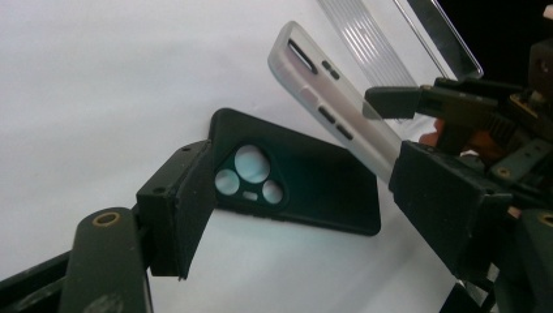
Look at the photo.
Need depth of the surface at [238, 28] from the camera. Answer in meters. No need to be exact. 0.27 meters
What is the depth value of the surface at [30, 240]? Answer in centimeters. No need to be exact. 14 centimeters
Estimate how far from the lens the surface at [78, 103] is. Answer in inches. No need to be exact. 7 inches
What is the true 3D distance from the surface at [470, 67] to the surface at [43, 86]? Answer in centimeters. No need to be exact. 44 centimeters
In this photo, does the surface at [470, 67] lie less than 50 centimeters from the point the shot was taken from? yes
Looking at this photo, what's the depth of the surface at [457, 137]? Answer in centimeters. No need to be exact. 20 centimeters
